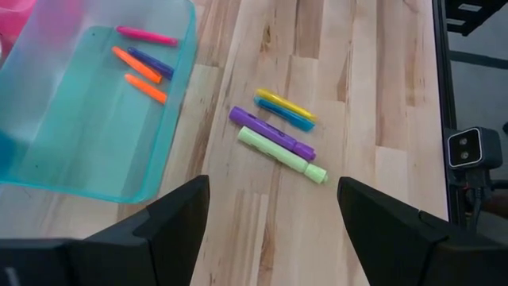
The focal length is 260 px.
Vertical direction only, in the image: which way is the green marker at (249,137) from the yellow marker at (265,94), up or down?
down
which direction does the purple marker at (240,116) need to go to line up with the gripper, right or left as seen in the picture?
right
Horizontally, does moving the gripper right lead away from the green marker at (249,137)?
yes
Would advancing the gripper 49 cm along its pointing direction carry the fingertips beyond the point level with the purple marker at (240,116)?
yes
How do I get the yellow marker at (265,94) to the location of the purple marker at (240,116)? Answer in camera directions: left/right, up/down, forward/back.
left by 3.2 cm, down by 3.2 cm and back by 1.6 cm
